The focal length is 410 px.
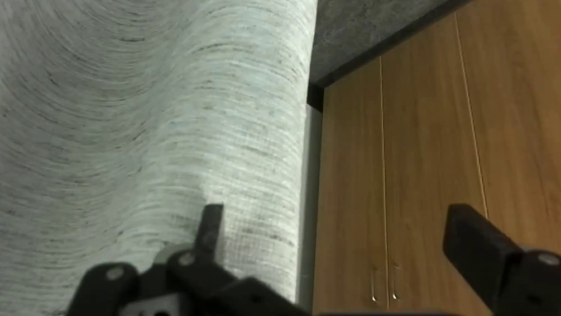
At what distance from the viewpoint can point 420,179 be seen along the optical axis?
1.409 m

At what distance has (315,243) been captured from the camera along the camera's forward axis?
5.600 feet

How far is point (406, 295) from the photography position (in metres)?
1.291

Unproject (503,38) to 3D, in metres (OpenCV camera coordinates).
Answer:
(0.714, -0.384, 1.378)

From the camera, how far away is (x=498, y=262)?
130mm

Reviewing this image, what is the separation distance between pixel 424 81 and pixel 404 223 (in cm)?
55.1

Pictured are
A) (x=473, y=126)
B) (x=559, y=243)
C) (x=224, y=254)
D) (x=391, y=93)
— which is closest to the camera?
(x=224, y=254)

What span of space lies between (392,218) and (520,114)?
49.8cm

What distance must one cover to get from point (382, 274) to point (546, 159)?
587 millimetres

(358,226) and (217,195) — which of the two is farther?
(358,226)

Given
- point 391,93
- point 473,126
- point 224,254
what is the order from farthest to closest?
point 391,93
point 473,126
point 224,254

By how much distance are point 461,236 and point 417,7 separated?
1775 millimetres

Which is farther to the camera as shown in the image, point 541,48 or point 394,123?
point 394,123

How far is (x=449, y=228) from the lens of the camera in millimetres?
162

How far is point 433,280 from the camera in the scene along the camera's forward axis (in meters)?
1.237

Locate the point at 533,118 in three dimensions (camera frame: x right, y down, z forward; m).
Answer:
(0.696, -0.107, 1.185)

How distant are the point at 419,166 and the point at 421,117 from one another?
0.194 meters

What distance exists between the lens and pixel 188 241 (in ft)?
0.510

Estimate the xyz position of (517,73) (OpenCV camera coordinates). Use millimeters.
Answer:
(706, -252, 1284)

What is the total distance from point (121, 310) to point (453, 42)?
1.655 m

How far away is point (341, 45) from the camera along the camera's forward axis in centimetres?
193.5

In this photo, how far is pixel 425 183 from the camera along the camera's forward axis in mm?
1386

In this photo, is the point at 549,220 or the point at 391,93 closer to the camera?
the point at 549,220
